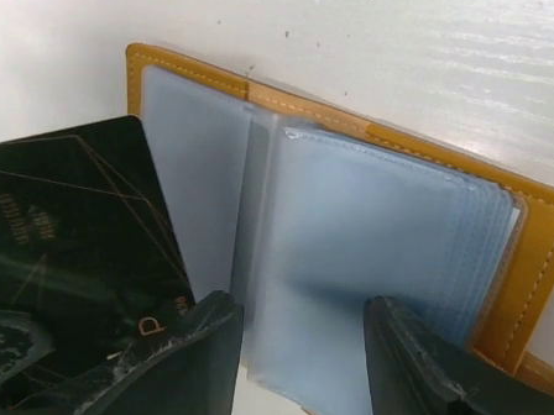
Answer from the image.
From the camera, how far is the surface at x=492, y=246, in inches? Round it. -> 5
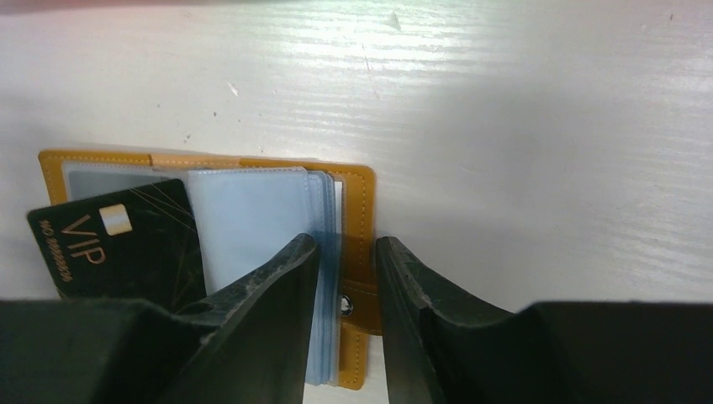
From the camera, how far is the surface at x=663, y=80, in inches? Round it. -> 4
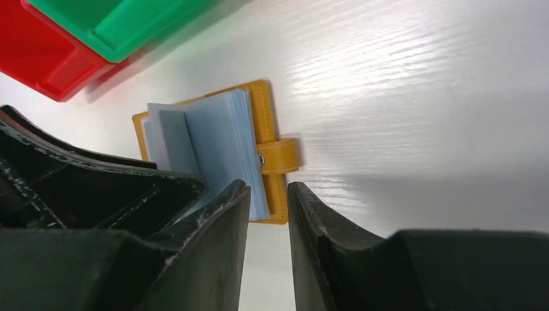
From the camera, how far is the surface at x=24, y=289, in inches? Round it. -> 1
